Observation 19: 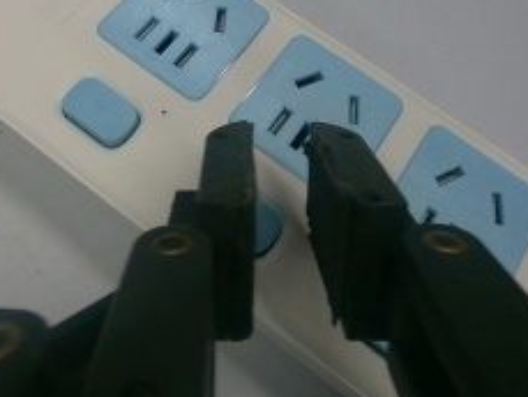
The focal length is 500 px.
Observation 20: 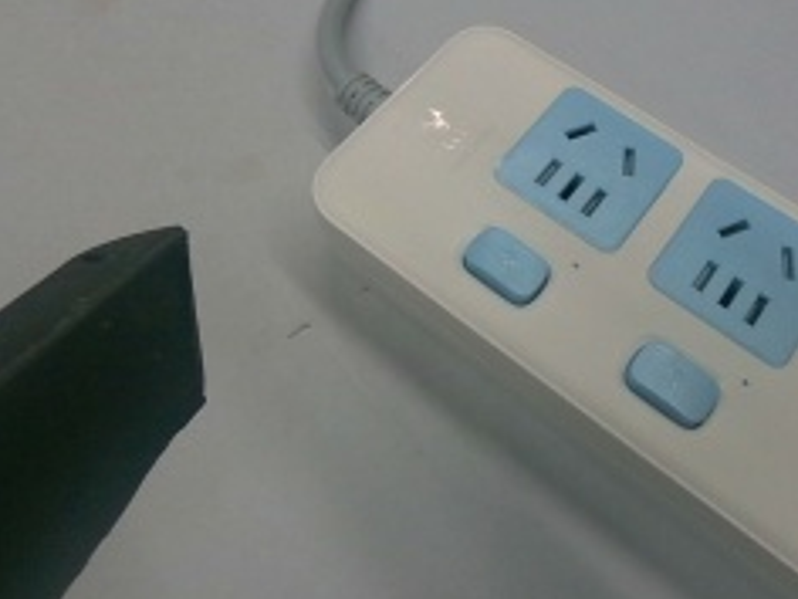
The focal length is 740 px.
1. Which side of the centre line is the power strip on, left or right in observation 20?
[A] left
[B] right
B
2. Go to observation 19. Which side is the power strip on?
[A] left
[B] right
A
